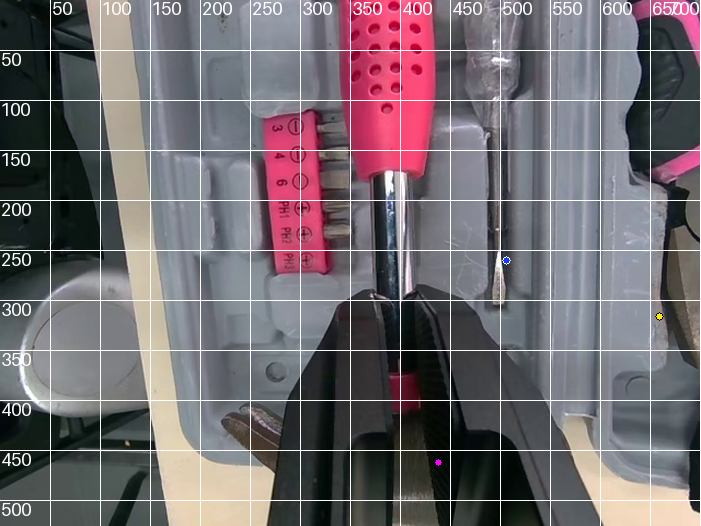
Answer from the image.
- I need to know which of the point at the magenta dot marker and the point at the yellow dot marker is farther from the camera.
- the point at the yellow dot marker
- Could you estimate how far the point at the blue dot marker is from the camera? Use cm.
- about 12.4 centimeters
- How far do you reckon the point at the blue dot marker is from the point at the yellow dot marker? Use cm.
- about 4.4 centimeters
